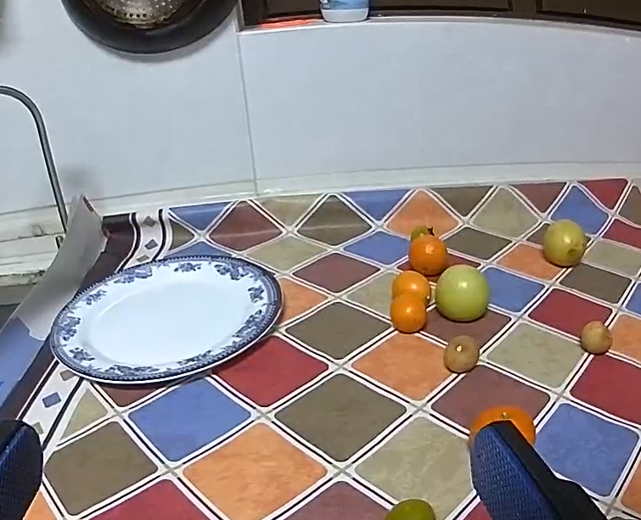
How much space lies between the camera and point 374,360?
1.283 ft

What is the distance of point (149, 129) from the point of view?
1.932 feet

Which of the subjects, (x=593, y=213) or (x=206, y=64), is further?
(x=593, y=213)

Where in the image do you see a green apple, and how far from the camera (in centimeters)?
(460,293), 42.2 centimeters

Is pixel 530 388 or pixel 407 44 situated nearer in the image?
pixel 530 388

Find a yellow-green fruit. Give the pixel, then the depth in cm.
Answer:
(565, 242), 49.1 cm

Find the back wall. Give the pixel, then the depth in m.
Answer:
(149, 110), 0.579 m

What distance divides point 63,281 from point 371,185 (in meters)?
0.376

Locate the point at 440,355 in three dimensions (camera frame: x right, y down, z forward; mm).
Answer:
(94, 73, 393)

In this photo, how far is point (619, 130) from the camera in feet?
2.058

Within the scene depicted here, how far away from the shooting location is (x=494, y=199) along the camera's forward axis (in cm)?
61.5

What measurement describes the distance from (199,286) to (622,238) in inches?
19.49

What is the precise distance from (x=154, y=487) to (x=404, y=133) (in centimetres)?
48.7

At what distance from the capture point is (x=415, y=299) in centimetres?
42.2

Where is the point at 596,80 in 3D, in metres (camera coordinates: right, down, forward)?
(0.372, -0.237, 0.596)

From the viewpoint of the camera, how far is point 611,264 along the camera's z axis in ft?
1.660

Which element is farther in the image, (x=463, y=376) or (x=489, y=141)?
(x=489, y=141)

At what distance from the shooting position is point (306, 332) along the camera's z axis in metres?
0.432

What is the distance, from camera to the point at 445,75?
587mm

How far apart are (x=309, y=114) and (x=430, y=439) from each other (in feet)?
1.349
